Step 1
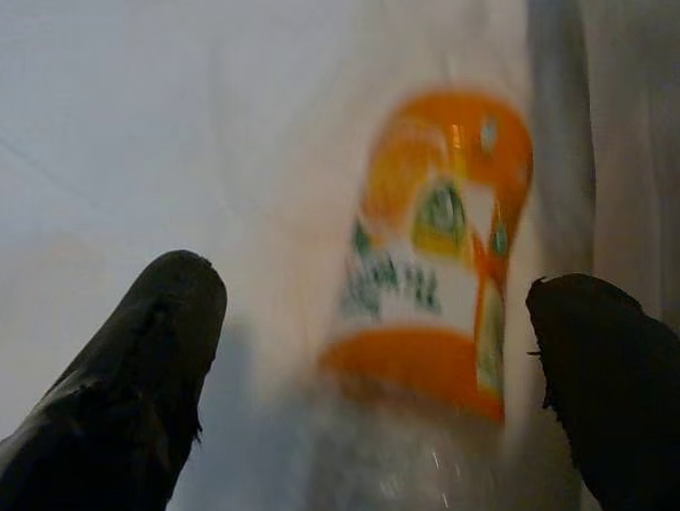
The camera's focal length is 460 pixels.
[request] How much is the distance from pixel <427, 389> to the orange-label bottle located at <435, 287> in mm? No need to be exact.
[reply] The segment joining pixel <427, 389> and the orange-label bottle located at <435, 287> has a length of 27 millimeters.
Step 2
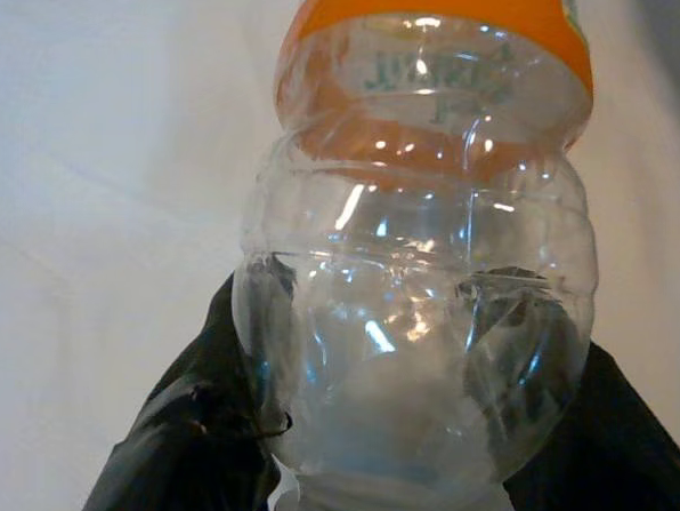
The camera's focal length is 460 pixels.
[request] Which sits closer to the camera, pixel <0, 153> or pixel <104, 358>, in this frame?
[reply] Of pixel <104, 358> and pixel <0, 153>, the one nearer the lens is pixel <104, 358>.
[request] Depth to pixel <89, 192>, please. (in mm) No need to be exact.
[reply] The camera depth at pixel <89, 192> is 167 millimeters.
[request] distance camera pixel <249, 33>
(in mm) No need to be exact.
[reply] Pixel <249, 33> appears at a camera distance of 179 millimeters.
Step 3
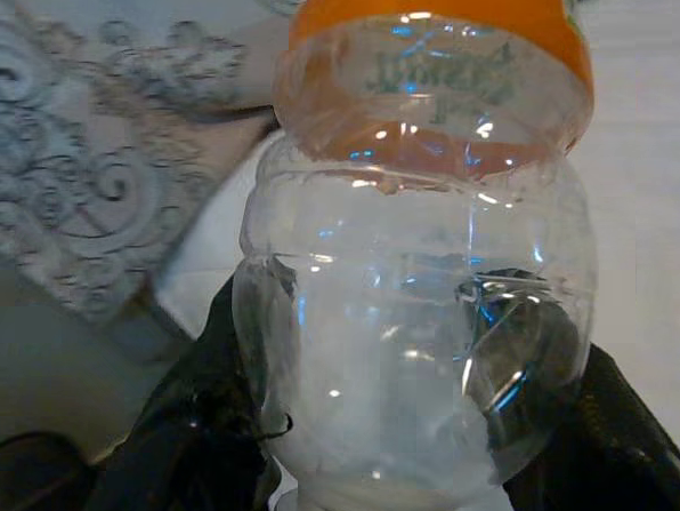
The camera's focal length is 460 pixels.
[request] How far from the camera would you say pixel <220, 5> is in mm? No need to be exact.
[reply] Pixel <220, 5> appears at a camera distance of 362 millimeters.
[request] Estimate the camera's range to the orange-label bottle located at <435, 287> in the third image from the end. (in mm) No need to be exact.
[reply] The orange-label bottle located at <435, 287> in the third image from the end sits 128 millimeters from the camera.
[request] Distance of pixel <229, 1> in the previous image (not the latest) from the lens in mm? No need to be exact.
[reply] Looking through the camera, pixel <229, 1> in the previous image (not the latest) is about 188 millimeters away.
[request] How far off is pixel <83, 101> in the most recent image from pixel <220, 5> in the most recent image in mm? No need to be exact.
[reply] Pixel <220, 5> in the most recent image and pixel <83, 101> in the most recent image sit about 140 millimeters from each other.
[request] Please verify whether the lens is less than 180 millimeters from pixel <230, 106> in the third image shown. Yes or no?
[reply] No.
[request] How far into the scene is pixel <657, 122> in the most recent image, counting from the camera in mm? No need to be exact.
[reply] The z-distance from the camera to pixel <657, 122> in the most recent image is 312 millimeters.
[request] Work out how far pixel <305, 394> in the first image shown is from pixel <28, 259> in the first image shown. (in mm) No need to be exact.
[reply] The distance separating pixel <305, 394> in the first image shown and pixel <28, 259> in the first image shown is roughly 110 millimeters.
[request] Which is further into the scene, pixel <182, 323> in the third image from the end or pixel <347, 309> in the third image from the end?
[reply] Measured from the camera, the farther of pixel <182, 323> in the third image from the end and pixel <347, 309> in the third image from the end is pixel <347, 309> in the third image from the end.
